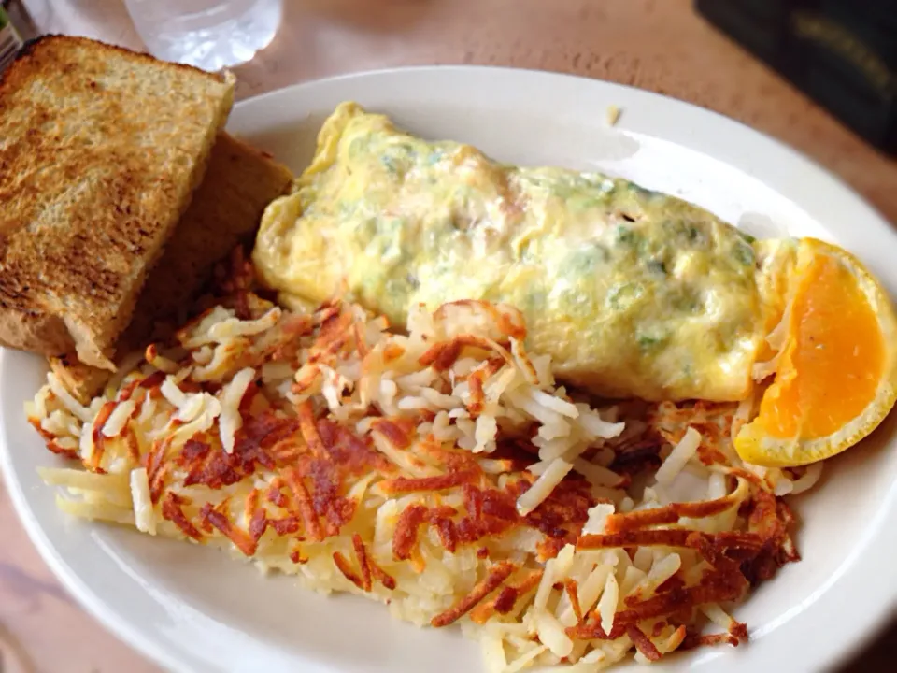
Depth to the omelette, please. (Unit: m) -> It's about 0.390 metres away.
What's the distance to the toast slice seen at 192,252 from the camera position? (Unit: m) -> Roughly 0.438 metres from the viewpoint.
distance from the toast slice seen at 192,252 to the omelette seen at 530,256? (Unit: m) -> About 0.126 metres, straight-line.
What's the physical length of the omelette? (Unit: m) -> 0.163 metres or so.
